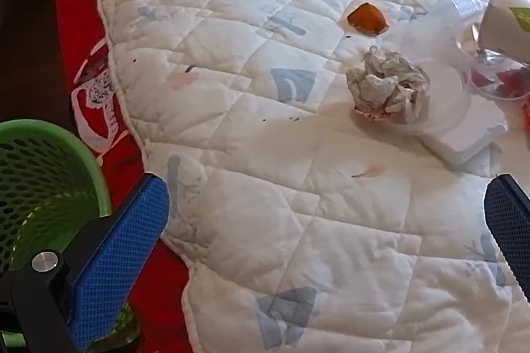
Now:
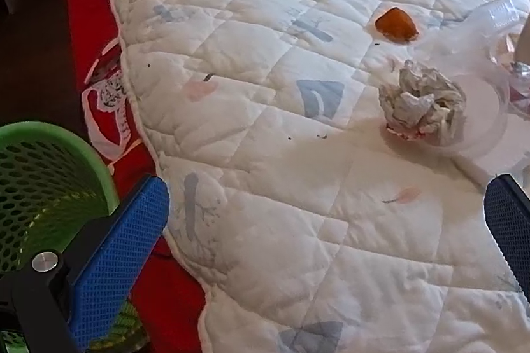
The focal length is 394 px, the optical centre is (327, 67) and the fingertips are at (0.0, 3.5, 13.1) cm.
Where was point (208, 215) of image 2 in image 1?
[189, 193]
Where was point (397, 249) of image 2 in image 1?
[366, 220]
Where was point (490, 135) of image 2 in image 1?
[453, 114]
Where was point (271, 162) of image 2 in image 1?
[246, 142]
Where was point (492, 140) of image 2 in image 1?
[456, 119]
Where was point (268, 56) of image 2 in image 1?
[245, 49]
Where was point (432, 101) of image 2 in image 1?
[396, 82]
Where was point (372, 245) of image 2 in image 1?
[342, 216]
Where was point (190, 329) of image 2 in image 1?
[175, 304]
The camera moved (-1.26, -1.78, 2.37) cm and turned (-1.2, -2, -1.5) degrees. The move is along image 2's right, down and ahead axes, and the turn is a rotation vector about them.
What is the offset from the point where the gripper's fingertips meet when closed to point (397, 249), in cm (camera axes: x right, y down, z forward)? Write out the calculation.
Same point in image 1: (366, 220)
Lens distortion: too large to triangulate
Depth by eye ≈ 23.1 cm
Right of the camera ≈ 4.5 cm
Down from the camera ≈ 11.7 cm
Offset = (right, down, depth) − fingertips = (4.5, 11.7, 23.1) − (0.0, 3.5, 13.1) = (4.5, 8.2, 10.0) cm
Is that point where the fingertips would close? no
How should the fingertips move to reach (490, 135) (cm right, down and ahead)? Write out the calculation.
Same point in image 1: (453, 114)
Lens distortion: too large to triangulate
Depth by eye ≈ 27.9 cm
Right of the camera ≈ 12.4 cm
Down from the camera ≈ 5.2 cm
Offset = (right, down, depth) − fingertips = (12.4, 5.2, 27.9) − (0.0, 3.5, 13.1) = (12.4, 1.7, 14.8) cm
Is that point where the fingertips would close? no
